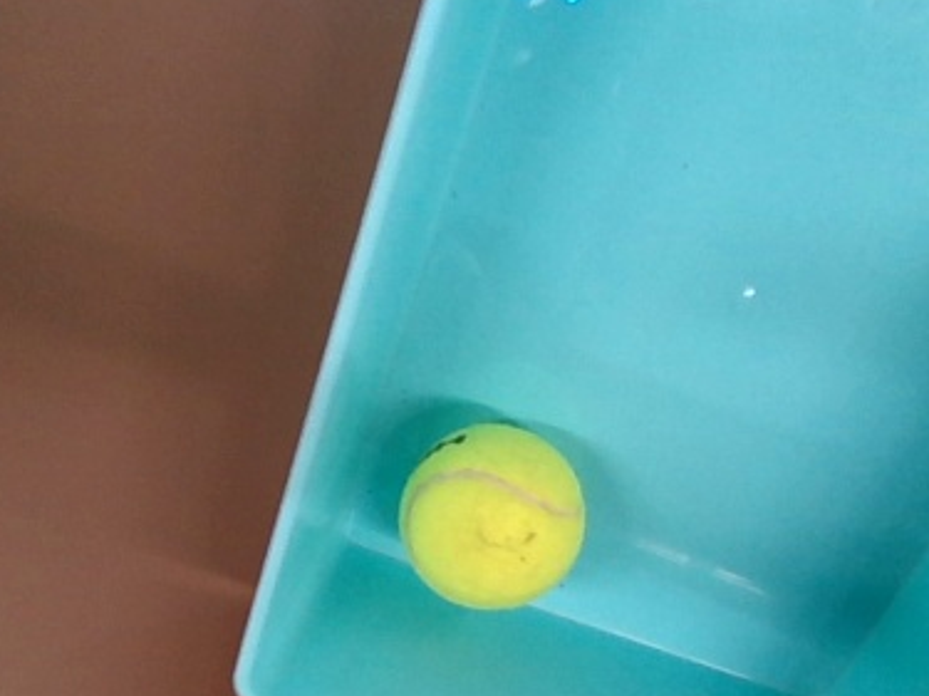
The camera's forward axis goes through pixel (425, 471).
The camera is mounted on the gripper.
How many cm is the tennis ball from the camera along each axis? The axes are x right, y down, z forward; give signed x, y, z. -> (2.2, 1.0, 30.8)
